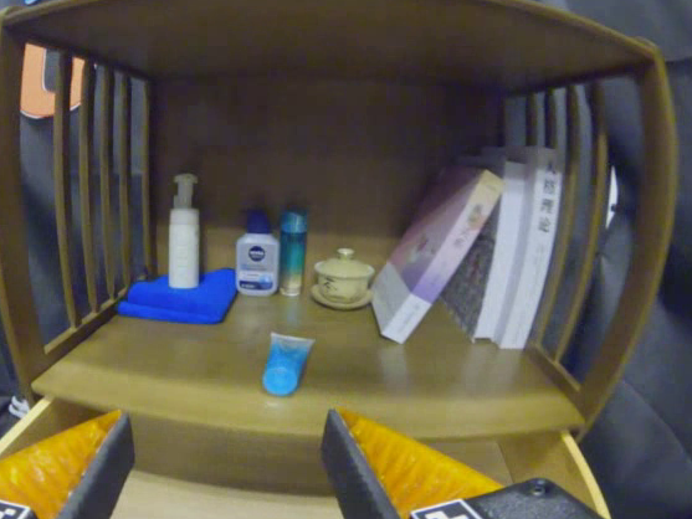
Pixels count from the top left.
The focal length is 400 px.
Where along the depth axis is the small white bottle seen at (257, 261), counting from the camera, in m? 0.548 m
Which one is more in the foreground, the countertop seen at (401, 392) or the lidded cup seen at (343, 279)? the countertop
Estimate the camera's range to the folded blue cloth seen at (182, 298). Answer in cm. 46.2 cm
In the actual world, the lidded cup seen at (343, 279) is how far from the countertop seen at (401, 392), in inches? 8.2 in
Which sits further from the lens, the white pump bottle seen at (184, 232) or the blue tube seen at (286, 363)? the white pump bottle
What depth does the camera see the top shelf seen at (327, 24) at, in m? 0.313 m
